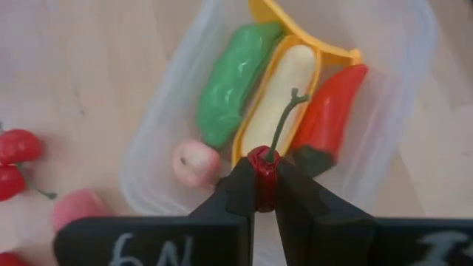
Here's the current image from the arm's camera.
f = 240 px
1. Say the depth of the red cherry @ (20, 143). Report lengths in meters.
0.163 m
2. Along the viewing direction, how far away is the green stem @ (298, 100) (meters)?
0.141 m
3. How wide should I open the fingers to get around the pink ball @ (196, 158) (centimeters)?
3.0 cm
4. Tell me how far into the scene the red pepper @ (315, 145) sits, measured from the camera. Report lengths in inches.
6.0 in
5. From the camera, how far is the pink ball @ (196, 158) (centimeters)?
14.7 cm
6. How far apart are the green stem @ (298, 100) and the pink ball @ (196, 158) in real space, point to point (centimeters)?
7.0 cm
